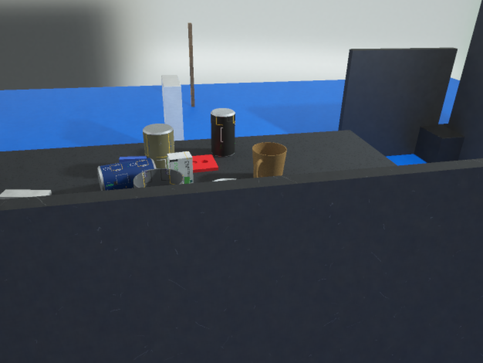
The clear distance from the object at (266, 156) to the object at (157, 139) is 20 cm.
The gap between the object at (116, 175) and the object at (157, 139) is 2 cm.
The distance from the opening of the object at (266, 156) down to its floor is 7 cm.
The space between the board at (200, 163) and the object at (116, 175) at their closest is 10 cm.
